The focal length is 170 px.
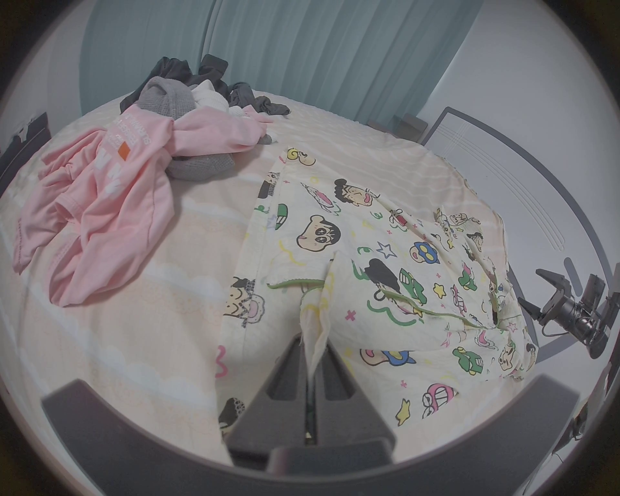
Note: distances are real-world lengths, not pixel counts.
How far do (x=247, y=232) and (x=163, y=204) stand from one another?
8.3 centimetres

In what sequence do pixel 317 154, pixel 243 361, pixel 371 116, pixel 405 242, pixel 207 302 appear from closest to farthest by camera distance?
pixel 243 361 < pixel 207 302 < pixel 405 242 < pixel 317 154 < pixel 371 116

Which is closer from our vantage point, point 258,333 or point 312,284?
point 258,333

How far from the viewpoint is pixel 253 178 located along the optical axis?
0.206 metres

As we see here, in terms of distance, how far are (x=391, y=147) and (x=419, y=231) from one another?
1.732 feet

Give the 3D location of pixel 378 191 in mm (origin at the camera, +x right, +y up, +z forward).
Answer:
(140, 114, 311)

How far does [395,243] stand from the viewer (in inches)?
8.11

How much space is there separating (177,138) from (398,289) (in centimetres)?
27.4

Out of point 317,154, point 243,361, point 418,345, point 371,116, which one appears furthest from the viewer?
point 371,116

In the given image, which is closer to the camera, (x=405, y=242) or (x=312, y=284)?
(x=312, y=284)

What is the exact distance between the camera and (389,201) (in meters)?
0.246

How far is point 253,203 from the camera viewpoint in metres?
0.179

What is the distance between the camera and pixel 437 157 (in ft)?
1.878

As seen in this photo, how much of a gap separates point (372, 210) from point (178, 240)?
0.799ft

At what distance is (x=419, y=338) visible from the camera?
135 millimetres

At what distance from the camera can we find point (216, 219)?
0.496 feet

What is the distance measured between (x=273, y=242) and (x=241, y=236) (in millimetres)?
31

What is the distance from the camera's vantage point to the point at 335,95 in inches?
38.62

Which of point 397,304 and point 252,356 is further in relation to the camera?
point 397,304

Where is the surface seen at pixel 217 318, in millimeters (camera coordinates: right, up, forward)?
(-65, -50, 106)

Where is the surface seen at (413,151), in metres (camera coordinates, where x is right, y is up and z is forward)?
(0.434, 0.399, 0.567)

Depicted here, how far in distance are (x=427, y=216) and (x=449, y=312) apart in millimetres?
229

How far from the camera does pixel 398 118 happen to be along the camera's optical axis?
1.119 metres
